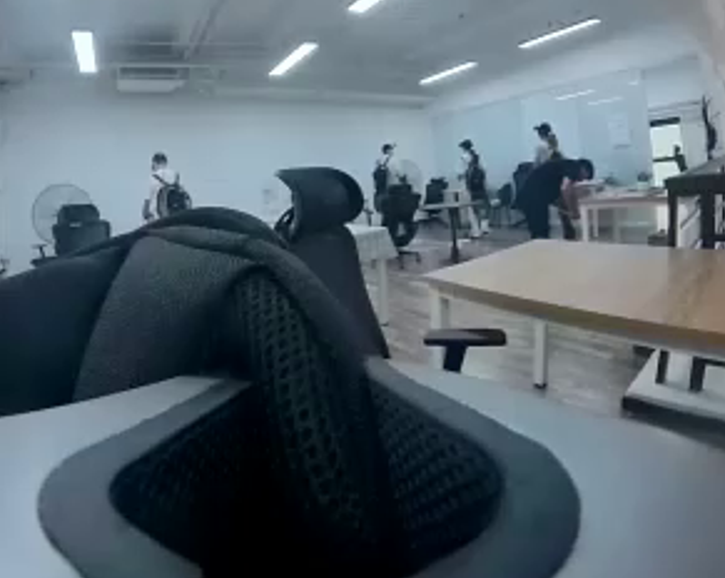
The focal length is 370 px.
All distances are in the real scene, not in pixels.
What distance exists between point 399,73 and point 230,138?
344.4cm

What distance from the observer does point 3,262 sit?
390.7cm

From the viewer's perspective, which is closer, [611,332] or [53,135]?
[611,332]

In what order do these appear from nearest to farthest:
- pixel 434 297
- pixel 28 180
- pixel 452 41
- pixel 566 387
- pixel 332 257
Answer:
1. pixel 332 257
2. pixel 434 297
3. pixel 566 387
4. pixel 28 180
5. pixel 452 41

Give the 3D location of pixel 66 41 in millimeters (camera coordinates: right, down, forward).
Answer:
(-3725, -2892, 3144)

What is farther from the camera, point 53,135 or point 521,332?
point 53,135

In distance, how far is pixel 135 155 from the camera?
15.174 feet

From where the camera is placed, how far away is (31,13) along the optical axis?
235.5 centimetres

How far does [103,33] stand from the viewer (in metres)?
3.294

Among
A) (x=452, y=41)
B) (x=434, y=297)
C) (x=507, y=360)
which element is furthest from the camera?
(x=452, y=41)

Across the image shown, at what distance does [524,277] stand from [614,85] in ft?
17.880

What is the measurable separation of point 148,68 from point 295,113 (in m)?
2.484

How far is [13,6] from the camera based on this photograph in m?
2.102

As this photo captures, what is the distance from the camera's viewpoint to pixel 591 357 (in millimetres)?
2133

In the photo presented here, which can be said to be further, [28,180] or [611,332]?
[28,180]

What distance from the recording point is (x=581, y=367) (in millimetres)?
2059

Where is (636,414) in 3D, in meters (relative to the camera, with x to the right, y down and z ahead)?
(1.212, 0.617, 1.569)

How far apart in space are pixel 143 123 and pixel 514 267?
539.6cm

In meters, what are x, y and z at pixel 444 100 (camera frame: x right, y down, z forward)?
(1.614, -3.390, 6.367)

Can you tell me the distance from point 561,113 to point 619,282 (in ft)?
18.276

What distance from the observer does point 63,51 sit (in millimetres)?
3362

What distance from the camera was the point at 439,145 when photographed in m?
6.803

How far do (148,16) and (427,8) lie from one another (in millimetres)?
4001
